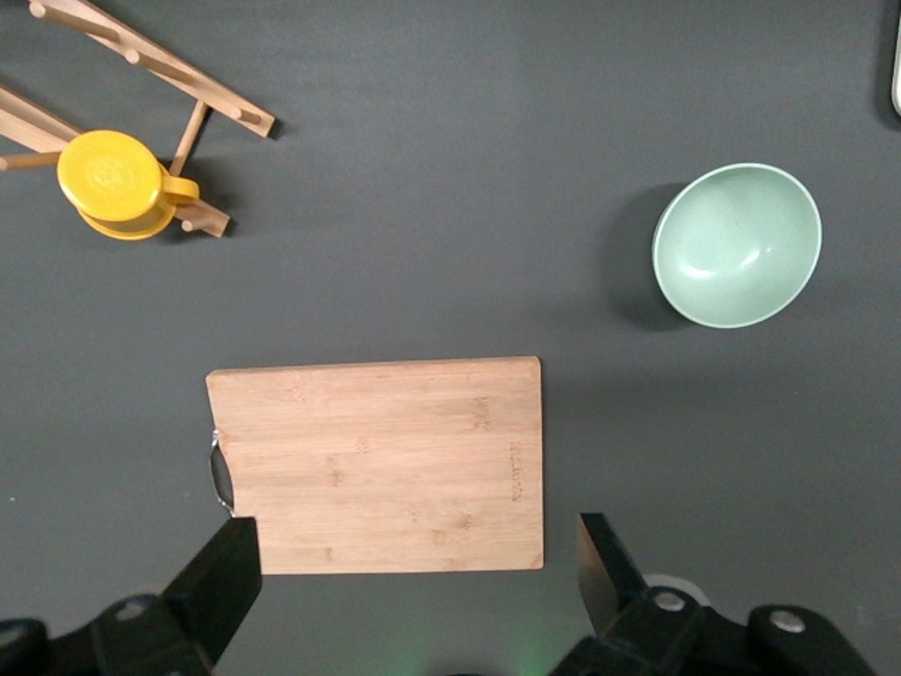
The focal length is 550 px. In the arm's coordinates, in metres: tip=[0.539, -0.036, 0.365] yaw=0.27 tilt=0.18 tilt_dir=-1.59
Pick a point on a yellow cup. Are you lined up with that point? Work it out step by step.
Yellow cup: pixel (127, 196)
Where the gripper would land: (464, 307)
Error right in the image ≈ -0.248 m
Error up in the image ≈ 0.109 m
Image right, in the arm's axes = (cos(yaw), sin(yaw)) = (cos(0.27), sin(0.27)) = (0.964, 0.267)
Image up, in the arm's axes = (-sin(yaw), cos(yaw)) = (-0.267, 0.964)
Move = error right · image right + error up · image up = -0.248 · (0.964, 0.267) + 0.109 · (-0.267, 0.964) = (-0.268, 0.039) m
New position = tip + move = (0.539, -0.036) + (-0.268, 0.039) = (0.271, 0.003) m
Distance to move = √((-0.268)² + 0.039²) = 0.271 m
Lined up (within 0.02 m)? 0.271 ≥ 0.02, so no
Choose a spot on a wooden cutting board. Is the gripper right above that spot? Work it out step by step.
Wooden cutting board: pixel (370, 468)
Where the gripper would land: (464, 307)
Error right in the image ≈ -0.098 m
Error up in the image ≈ -0.165 m
Image right, in the arm's axes = (cos(yaw), sin(yaw)) = (cos(0.27), sin(0.27)) = (0.964, 0.267)
Image up, in the arm's axes = (-sin(yaw), cos(yaw)) = (-0.267, 0.964)
Move = error right · image right + error up · image up = -0.098 · (0.964, 0.267) + (-0.165) · (-0.267, 0.964) = (-0.050, -0.185) m
New position = tip + move = (0.539, -0.036) + (-0.050, -0.185) = (0.489, -0.221) m
Distance to move = √((-0.050)² + (-0.185)²) = 0.192 m
Lined up (within 0.02 m)? 0.192 ≥ 0.02, so no
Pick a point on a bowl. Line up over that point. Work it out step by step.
Bowl: pixel (739, 235)
Where the gripper would land: (464, 307)
Error right in the image ≈ 0.247 m
Error up in the image ≈ 0.067 m
Image right, in the arm's axes = (cos(yaw), sin(yaw)) = (cos(0.27), sin(0.27)) = (0.964, 0.267)
Image up, in the arm's axes = (-sin(yaw), cos(yaw)) = (-0.267, 0.964)
Move = error right · image right + error up · image up = 0.247 · (0.964, 0.267) + 0.067 · (-0.267, 0.964) = (0.220, 0.131) m
New position = tip + move = (0.539, -0.036) + (0.220, 0.131) = (0.759, 0.095) m
Distance to move = √(0.220² + 0.131²) = 0.256 m
Lined up before the move (within 0.02 m)? 0.256 ≥ 0.02, so no
